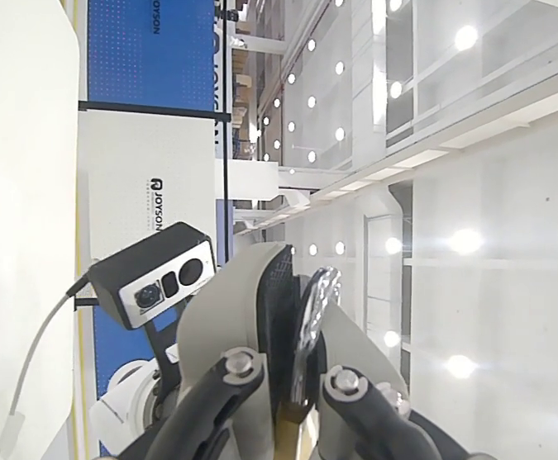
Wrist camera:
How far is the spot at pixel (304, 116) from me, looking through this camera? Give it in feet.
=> About 37.2 ft
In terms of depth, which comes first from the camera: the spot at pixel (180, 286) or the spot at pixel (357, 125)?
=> The spot at pixel (180, 286)
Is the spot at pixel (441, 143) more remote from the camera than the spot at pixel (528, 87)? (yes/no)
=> Yes
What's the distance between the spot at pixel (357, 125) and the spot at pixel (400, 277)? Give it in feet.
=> About 12.4 ft
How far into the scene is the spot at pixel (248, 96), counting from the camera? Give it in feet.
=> About 38.8 ft
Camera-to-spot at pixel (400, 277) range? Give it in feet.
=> About 30.5 ft
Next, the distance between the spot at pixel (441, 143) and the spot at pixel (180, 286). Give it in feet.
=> About 26.5 ft
